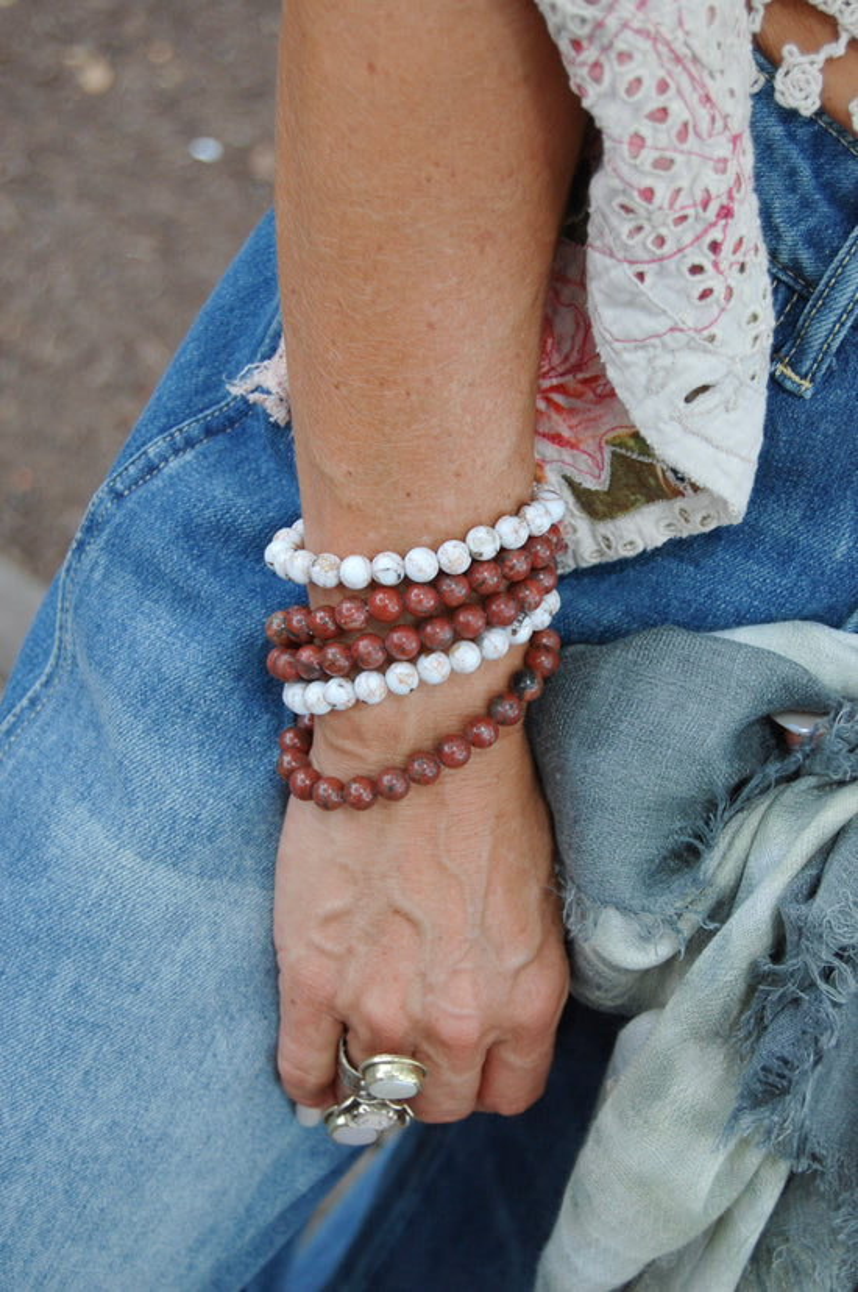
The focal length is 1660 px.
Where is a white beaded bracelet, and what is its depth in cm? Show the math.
Position in the image: (415, 557)
Opposite edges: (275, 573), (562, 517)
Span in the image = √((562 - 275)² + (573 - 517)²) = 292 px
Physical span ≈ 7.0 cm
Depth = focal length × physical span / span in the image = 1660 × 7.0 / 292 = 39.8 cm
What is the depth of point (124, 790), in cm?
44.8
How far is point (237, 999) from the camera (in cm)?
45.4
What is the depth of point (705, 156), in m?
0.352
